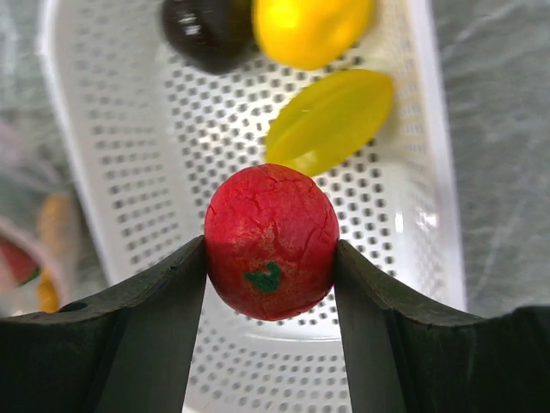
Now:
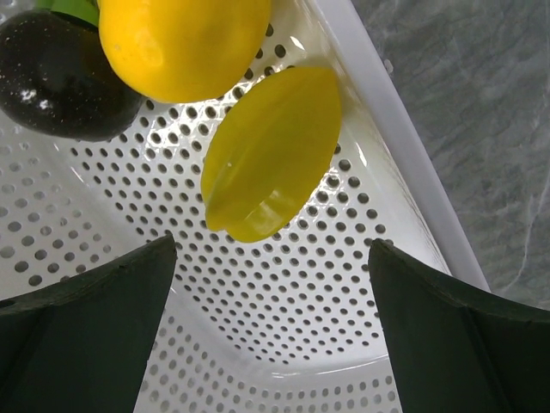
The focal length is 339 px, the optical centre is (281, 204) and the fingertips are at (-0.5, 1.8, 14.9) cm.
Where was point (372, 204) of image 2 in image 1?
[384, 196]
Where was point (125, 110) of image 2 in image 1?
[237, 57]
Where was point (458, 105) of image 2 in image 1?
[468, 139]
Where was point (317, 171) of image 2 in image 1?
[350, 146]
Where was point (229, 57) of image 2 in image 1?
[331, 43]
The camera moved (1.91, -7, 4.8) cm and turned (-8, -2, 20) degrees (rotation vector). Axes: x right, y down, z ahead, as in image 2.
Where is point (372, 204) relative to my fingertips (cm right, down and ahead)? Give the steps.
Match in image 1: (384, 196)
Lens distortion: small
Without the rotation = (384, 196) rotated by (8, 2, -20) degrees = (381, 111)
Shift in y = 111 - 204 = -93 px
Pixels from centre = 111 - 204 = -93 px
Depth = (focal length · move down - pixels from centre · move ahead) / shift = (339 · (-7) - (-93) · 4.8) / (-93) = (-2373 - (-446.4)) / (-93) = -1926.6 / (-93) = 20.7 cm
Right of the camera = (x - centre x) · depth / focal length = (372 - 281) · 20.7 / 339 = 5.6 cm
Down from the camera = (y - centre y) · depth / focal length = (204 - 204) · 20.7 / 339 = 0.0 cm
From the fingertips = (right, down, depth) - fingertips = (5.6, 0.0, 20.7) - (-0.5, 1.8, 14.9) = (6.1, -1.8, 5.8) cm
Would closing now pinch that exact spot? no
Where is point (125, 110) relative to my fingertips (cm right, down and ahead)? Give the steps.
Match in image 1: (237, 57)
Lens distortion: small
Without the rotation = (237, 57) rotated by (8, 2, -20) degrees = (187, 23)
Shift in y = 23 - 110 = -87 px
Pixels from centre = 23 - 204 = -181 px
Depth = (focal length · move down - pixels from centre · move ahead) / shift = (339 · (-7) - (-181) · 4.8) / (-87) = (-2373 - (-868.8)) / (-87) = -1504.2 / (-87) = 17.3 cm
Right of the camera = (x - centre x) · depth / focal length = (125 - 281) · 17.3 / 339 = -8.0 cm
Down from the camera = (y - centre y) · depth / focal length = (110 - 204) · 17.3 / 339 = -4.8 cm
From the fingertips = (right, down, depth) - fingertips = (-8.0, -4.8, 17.3) - (-0.5, 1.8, 14.9) = (-7.5, -6.6, 2.4) cm
Would closing now pinch that exact spot? no
